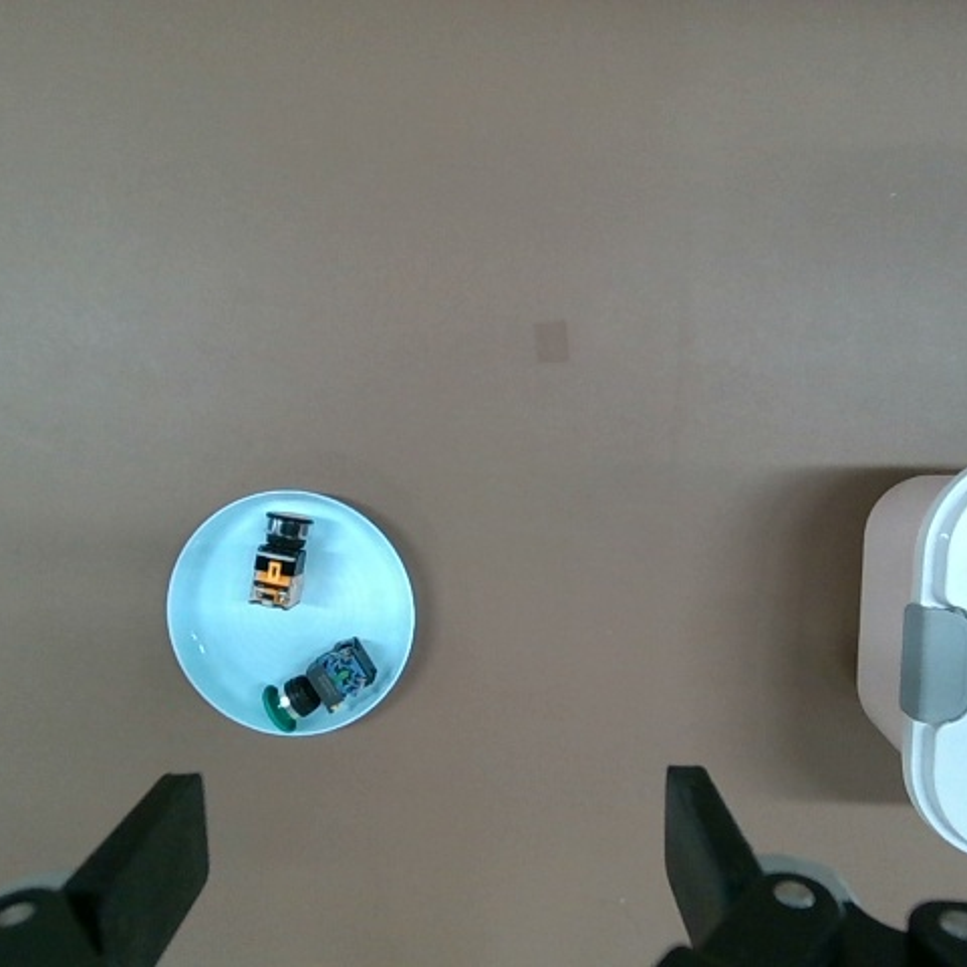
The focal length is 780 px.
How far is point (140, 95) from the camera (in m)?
0.568
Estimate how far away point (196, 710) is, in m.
0.603
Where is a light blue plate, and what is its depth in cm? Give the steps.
Position in the image: (238, 645)
Opposite edges: (168, 614), (413, 614)
Size in pixels = 413 − 168 = 245 px
Actual size ≈ 18.2 cm
Distance from the camera = focal length × actual size ÷ size in pixels = 780 × 18.2 ÷ 245 = 57.9 cm
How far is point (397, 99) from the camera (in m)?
0.562
